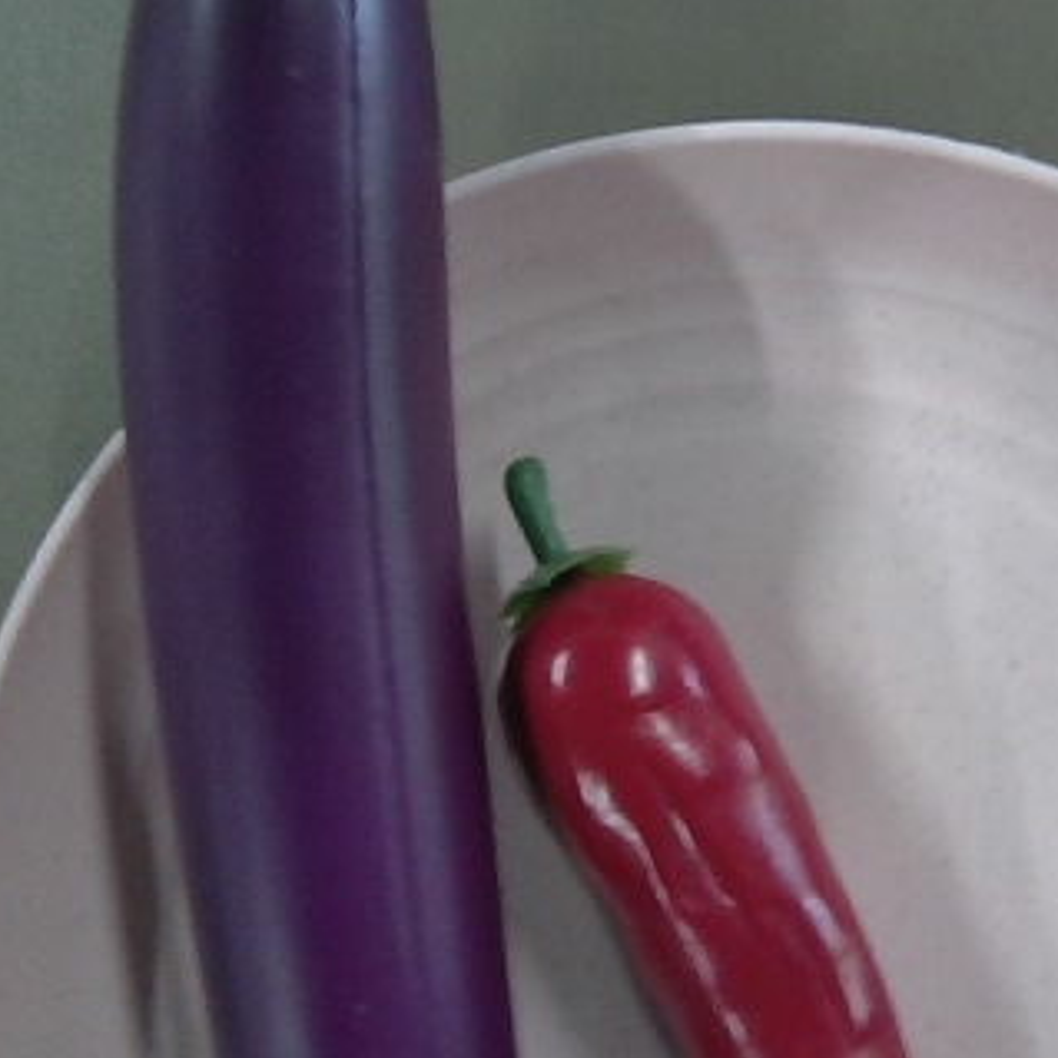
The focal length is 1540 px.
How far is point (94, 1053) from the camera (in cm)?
22.8
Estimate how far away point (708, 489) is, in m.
0.230
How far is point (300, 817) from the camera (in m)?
0.179
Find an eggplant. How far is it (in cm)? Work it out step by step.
Position in the image: (283, 283)
Edges: (140, 564), (460, 534)
Span in the image = √((460 − 140)² + (564 − 534)²) = 321 px
Real span ≈ 3.8 cm
Depth = focal length × real span ÷ span in the image = 1540 × 3.8 ÷ 321 = 18.2 cm
